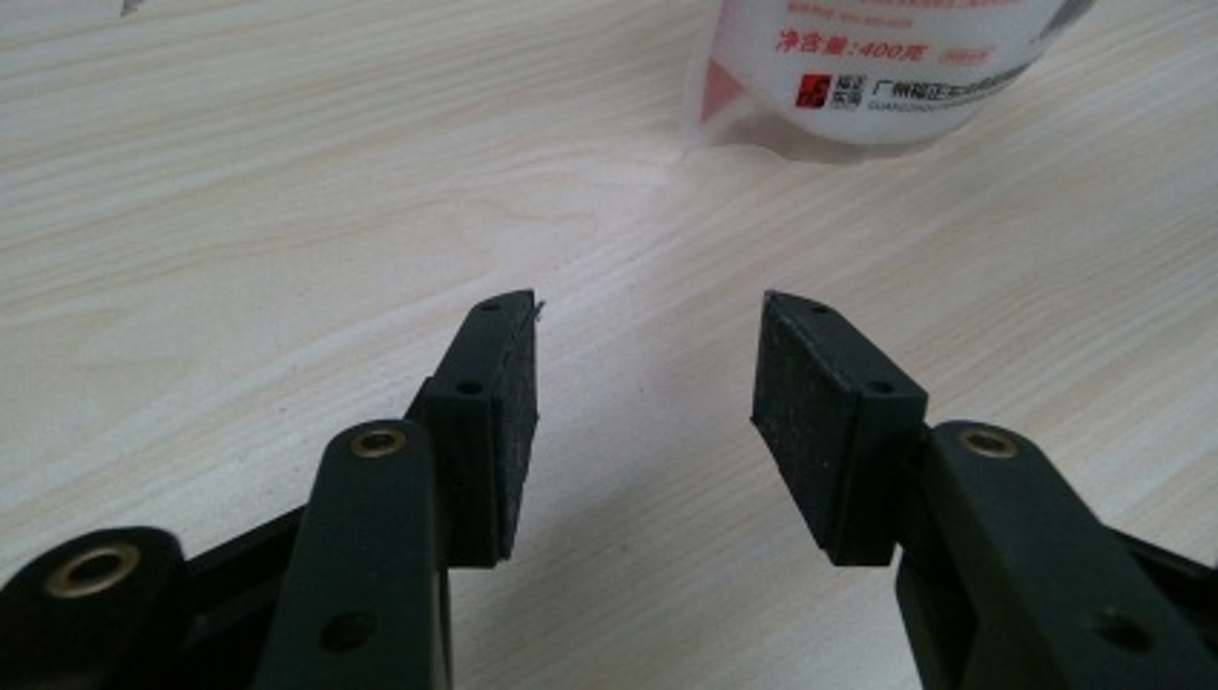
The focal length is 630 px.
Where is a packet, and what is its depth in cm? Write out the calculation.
Position in the image: (825, 79)
Edge pixels: (690, 79), (1015, 79)
Size in the image = 1015 − 690 = 325 px
True size ≈ 9.2 cm
Distance from the camera = focal length × true size ÷ size in the image = 630 × 9.2 ÷ 325 = 17.8 cm
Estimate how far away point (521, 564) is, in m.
0.127
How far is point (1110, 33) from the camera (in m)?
0.232
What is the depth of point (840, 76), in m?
0.162
